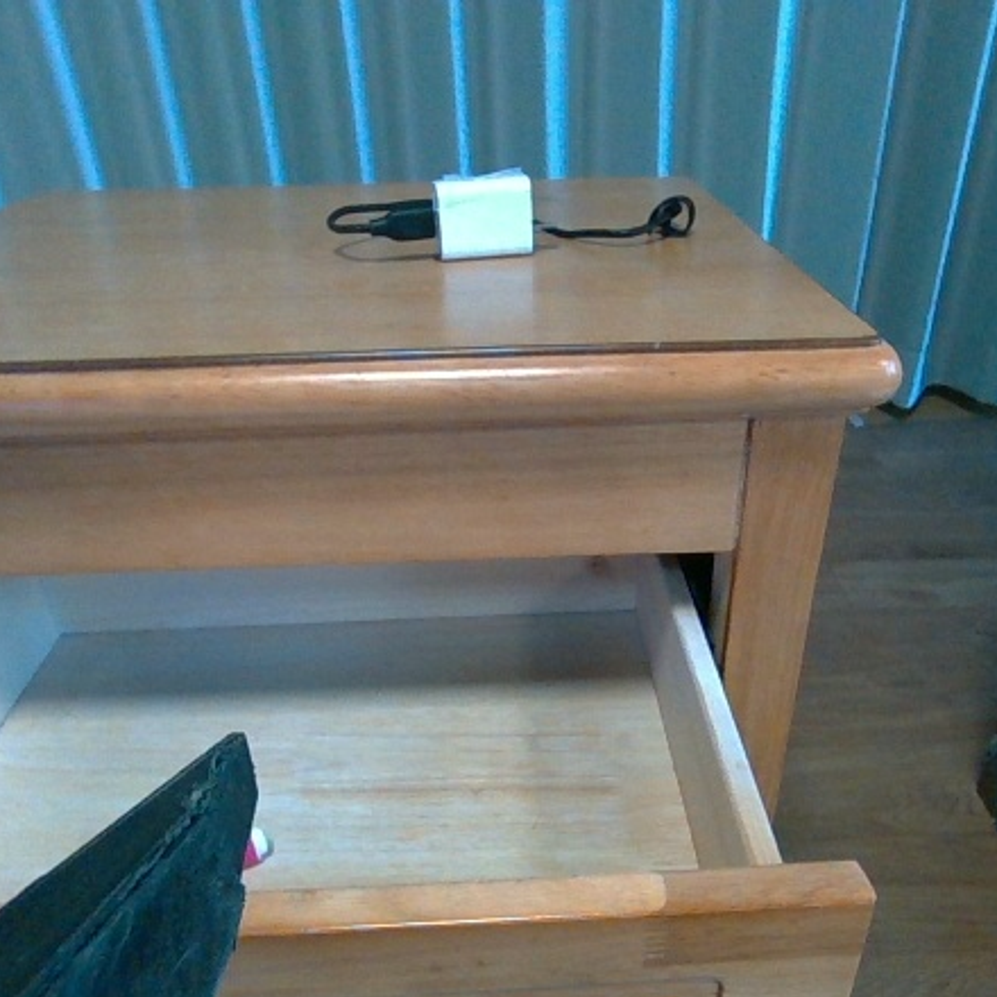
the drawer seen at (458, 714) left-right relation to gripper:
left
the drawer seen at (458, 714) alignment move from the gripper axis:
47mm to the left, 227mm down
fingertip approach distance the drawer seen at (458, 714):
276mm
